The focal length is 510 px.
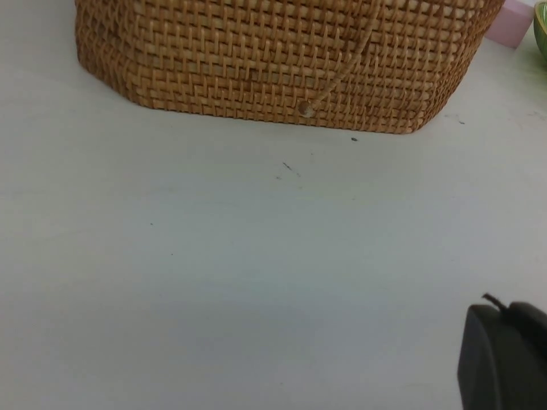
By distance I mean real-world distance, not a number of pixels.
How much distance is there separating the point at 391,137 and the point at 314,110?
0.063 metres

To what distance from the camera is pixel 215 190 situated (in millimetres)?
281

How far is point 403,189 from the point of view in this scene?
0.314m

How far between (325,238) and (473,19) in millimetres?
153

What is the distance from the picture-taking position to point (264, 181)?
0.966 feet

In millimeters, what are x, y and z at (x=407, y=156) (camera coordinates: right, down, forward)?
(89, -33, 339)

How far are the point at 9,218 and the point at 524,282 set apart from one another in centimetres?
26.1

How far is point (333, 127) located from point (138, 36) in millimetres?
132

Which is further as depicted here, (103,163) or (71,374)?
(103,163)

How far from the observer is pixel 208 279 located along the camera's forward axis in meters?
0.238

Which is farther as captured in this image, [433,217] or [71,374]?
[433,217]

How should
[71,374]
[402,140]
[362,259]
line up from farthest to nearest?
1. [402,140]
2. [362,259]
3. [71,374]

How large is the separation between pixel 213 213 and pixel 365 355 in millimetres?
104

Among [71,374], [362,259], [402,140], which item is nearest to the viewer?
[71,374]

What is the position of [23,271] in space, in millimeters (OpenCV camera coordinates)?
(-103, 28, 219)

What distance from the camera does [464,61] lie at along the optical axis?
0.320m

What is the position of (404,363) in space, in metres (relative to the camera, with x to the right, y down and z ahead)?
(0.059, 0.071, 0.226)

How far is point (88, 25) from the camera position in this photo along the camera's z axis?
30.0cm

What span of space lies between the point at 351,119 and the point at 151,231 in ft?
0.511

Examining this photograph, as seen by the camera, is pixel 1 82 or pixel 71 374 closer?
pixel 71 374

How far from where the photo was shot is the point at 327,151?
325mm

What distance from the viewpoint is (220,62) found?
0.960 ft

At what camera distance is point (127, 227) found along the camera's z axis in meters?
0.248
